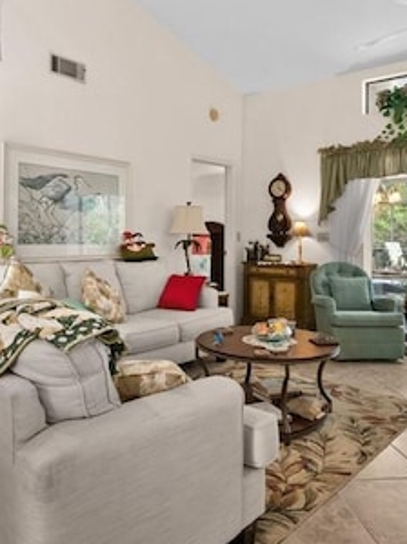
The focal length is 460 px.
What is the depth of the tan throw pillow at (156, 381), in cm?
152.7
